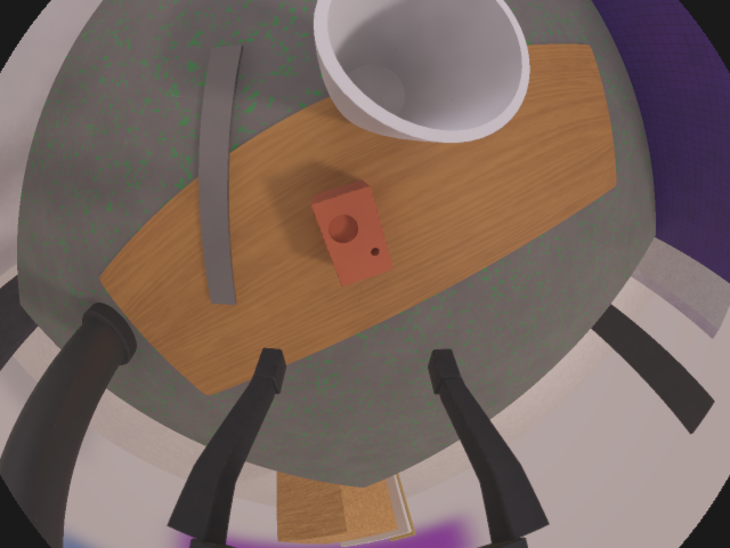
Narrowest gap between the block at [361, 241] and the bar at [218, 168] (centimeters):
7
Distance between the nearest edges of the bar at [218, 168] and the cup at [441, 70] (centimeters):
8
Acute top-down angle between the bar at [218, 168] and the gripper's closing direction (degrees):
84
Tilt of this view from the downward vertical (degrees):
28
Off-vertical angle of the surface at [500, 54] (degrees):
2
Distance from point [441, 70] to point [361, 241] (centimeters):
13
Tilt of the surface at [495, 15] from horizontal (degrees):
88
